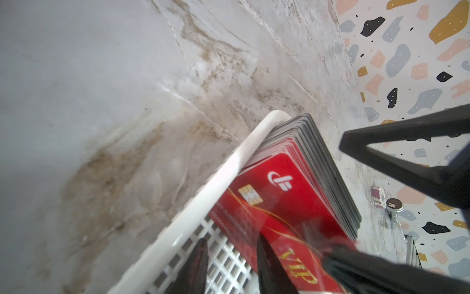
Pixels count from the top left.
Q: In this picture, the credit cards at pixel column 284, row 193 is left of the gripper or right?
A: Right
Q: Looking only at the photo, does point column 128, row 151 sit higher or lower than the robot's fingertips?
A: Higher
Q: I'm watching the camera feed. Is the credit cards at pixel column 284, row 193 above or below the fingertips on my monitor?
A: Above
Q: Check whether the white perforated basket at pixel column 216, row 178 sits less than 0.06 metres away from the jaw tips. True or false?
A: True
